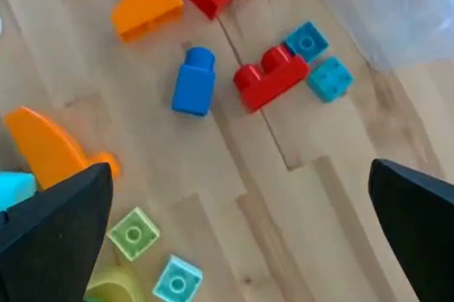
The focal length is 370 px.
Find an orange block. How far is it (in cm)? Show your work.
Pixel: (49, 148)
Endpoints: (40, 185), (68, 134)
Span in pixels = √((68 − 40)² + (185 − 134)²) = 58 px
True span ≈ 4.7 cm
Distance = focal length × true span ÷ span in pixels = 370 × 4.7 ÷ 58 = 30.0 cm
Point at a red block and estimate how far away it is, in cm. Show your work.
Pixel: (263, 84)
Endpoints: (241, 94), (298, 56)
Span in pixels = √((298 − 241)² + (94 − 56)²) = 69 px
True span ≈ 6.2 cm
Distance = focal length × true span ÷ span in pixels = 370 × 6.2 ÷ 69 = 33.2 cm
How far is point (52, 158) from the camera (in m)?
0.30
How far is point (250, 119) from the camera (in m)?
0.35
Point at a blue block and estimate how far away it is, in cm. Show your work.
Pixel: (191, 95)
Endpoints: (188, 114), (203, 48)
Span in pixels = √((203 − 188)² + (114 − 48)²) = 68 px
True span ≈ 6.1 cm
Distance = focal length × true span ÷ span in pixels = 370 × 6.1 ÷ 68 = 33.2 cm
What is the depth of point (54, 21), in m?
0.34
